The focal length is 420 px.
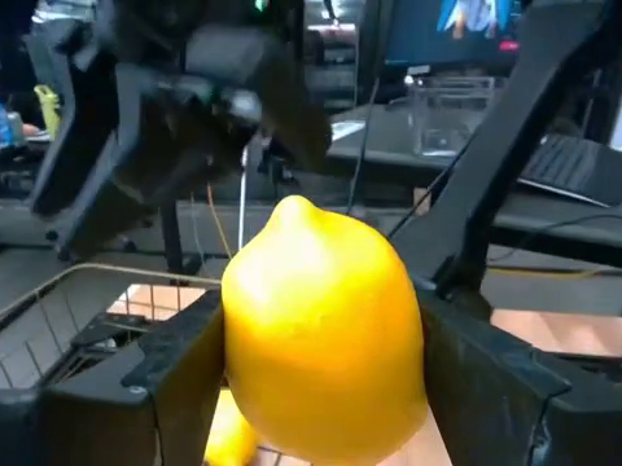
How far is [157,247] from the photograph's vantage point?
2.353 metres

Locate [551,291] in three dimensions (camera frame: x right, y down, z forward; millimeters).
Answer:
(978, 241, 1758)

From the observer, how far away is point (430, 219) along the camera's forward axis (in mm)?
367

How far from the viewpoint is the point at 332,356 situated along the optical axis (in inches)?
3.30

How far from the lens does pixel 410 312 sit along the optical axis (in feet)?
0.311

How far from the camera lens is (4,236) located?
2.570m

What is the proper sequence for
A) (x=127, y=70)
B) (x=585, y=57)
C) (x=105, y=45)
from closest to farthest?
(x=127, y=70) → (x=105, y=45) → (x=585, y=57)

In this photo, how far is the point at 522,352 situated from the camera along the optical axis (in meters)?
0.072

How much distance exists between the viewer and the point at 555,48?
14.01 inches

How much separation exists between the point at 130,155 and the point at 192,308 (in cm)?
9.7

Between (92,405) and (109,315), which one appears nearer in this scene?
(92,405)

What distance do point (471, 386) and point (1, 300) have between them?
8.048ft

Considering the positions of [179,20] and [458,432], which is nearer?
[458,432]

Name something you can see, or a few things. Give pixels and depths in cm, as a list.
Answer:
- lemon [319,329]: 8.4 cm

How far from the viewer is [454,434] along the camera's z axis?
8.4cm

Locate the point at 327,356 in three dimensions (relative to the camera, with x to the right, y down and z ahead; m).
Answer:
(0.003, 0.025, 0.084)

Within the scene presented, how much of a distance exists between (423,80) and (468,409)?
30.28 inches

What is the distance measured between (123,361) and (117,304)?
53.4 centimetres
